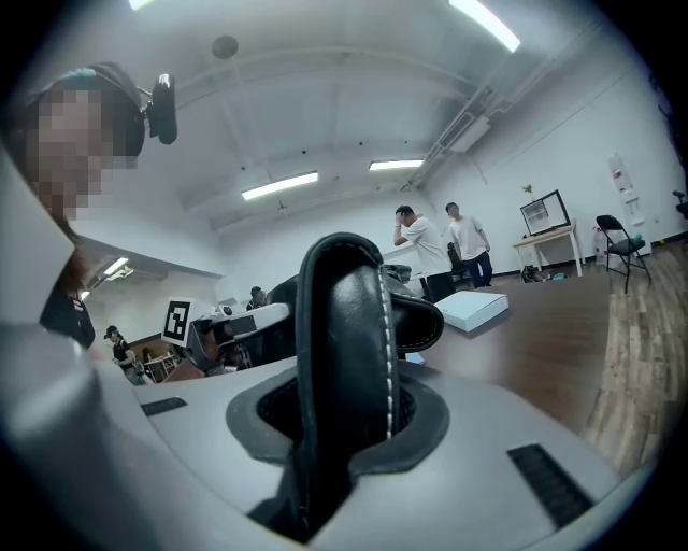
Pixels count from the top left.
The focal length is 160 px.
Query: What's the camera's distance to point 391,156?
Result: about 3.240 m
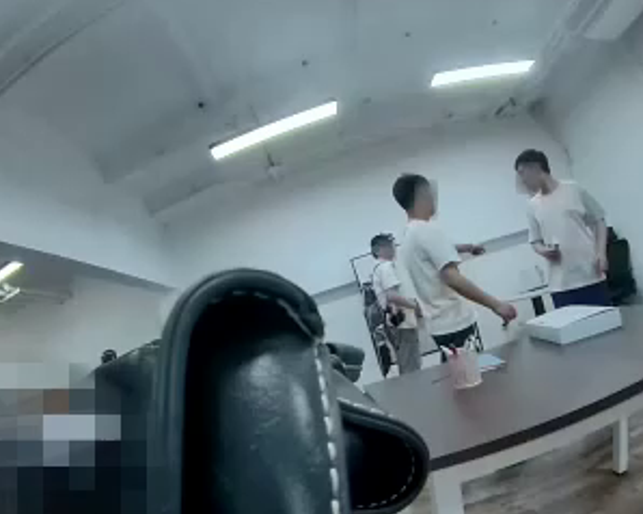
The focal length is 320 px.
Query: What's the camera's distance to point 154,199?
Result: about 4.151 m
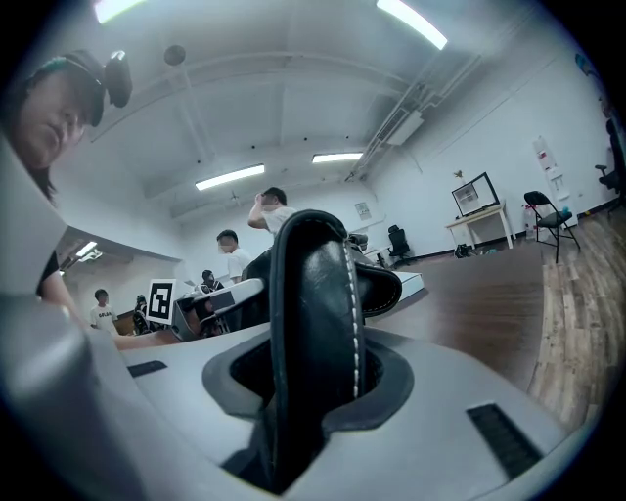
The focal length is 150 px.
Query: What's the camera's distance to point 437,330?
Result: about 0.257 m
